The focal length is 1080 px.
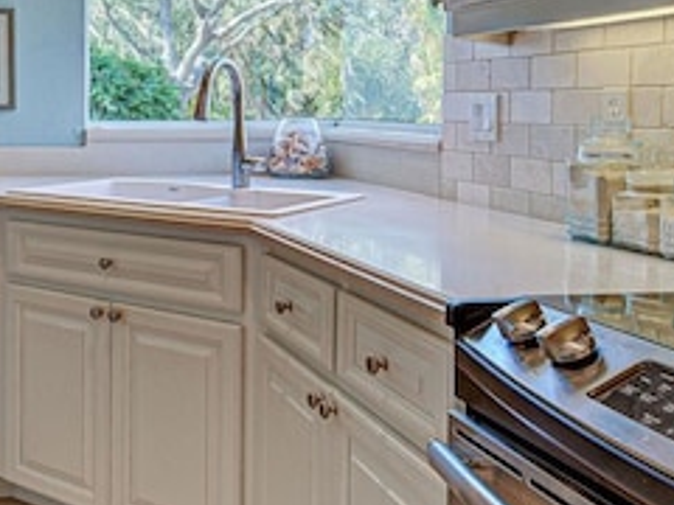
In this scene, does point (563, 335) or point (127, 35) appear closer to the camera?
point (563, 335)

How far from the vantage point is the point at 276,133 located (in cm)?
343

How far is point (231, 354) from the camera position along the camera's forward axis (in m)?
2.45

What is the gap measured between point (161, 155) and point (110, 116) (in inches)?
8.9

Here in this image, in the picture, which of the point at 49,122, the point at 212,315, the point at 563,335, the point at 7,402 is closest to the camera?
the point at 563,335

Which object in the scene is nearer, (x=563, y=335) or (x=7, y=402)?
(x=563, y=335)

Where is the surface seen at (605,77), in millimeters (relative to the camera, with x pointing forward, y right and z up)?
(2087, 497, 331)

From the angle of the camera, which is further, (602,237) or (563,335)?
(602,237)

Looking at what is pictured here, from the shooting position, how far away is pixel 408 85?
306 centimetres

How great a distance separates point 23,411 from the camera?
9.68ft

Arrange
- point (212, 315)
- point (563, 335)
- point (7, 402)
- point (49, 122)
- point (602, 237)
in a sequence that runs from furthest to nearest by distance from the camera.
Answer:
point (49, 122), point (7, 402), point (212, 315), point (602, 237), point (563, 335)

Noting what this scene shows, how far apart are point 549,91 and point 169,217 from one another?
2.89 ft

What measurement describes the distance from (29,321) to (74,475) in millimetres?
432

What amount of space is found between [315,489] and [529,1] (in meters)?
0.95

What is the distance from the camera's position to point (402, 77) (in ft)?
10.1

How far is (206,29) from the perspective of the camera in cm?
360

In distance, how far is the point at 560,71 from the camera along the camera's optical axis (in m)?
2.23

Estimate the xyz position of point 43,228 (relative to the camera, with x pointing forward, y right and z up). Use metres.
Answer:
(2.83, -0.79, 0.06)

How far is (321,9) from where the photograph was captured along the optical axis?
350 cm

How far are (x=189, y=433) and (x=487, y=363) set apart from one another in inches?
55.1

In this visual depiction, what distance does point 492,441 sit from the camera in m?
1.29

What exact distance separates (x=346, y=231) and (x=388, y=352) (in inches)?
18.7

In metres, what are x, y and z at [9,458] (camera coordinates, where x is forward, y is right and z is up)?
(3.02, -0.93, -0.59)
